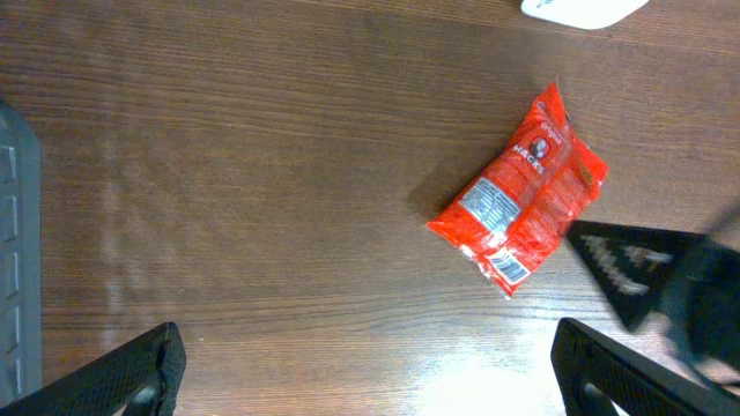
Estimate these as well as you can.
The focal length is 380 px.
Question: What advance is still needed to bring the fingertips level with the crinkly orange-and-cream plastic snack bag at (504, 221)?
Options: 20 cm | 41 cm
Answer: 20 cm

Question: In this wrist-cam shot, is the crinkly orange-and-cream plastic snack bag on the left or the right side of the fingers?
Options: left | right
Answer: right

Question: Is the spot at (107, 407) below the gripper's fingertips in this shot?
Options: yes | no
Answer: yes

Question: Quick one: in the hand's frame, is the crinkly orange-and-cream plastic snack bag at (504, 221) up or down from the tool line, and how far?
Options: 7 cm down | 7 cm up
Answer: 7 cm down

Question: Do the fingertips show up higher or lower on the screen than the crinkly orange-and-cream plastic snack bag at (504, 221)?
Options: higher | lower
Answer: lower

